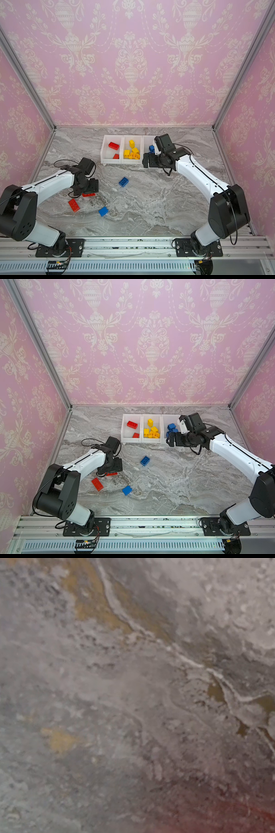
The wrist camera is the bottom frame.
is the spot at pixel (164, 734) closer than 50 mm to the camera
Return a boolean.
False
is the spot at pixel (152, 825) closer than 270 mm to the camera
Return a boolean.
True
is the spot at pixel (245, 782) closer than 200 mm to the camera
Return a boolean.
True
is the spot at pixel (28, 581) closer than 200 mm to the camera
Return a boolean.
True
is the spot at pixel (41, 679) closer than 50 mm to the camera
Return a boolean.
False
is the spot at pixel (135, 654) closer than 200 mm to the camera
Return a boolean.
True
Could you work out the distance between the spot at pixel (28, 581) and the spot at pixel (164, 734)? In mm, please. Use a full sentence.
The distance from the spot at pixel (28, 581) to the spot at pixel (164, 734) is 50 mm.
How far would I have to move to get from the spot at pixel (245, 782) to the spot at pixel (135, 654) in a straight line? In mm, please. Use a full sentence.
The distance of the spot at pixel (245, 782) from the spot at pixel (135, 654) is about 48 mm.
